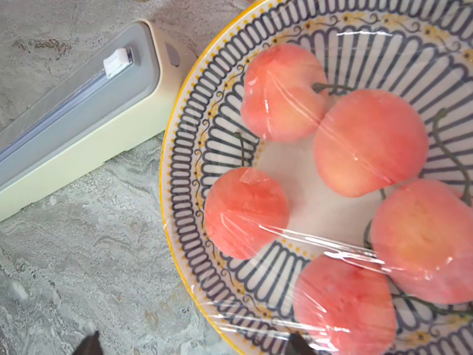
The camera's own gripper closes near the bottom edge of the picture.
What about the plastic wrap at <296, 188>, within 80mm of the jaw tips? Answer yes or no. No
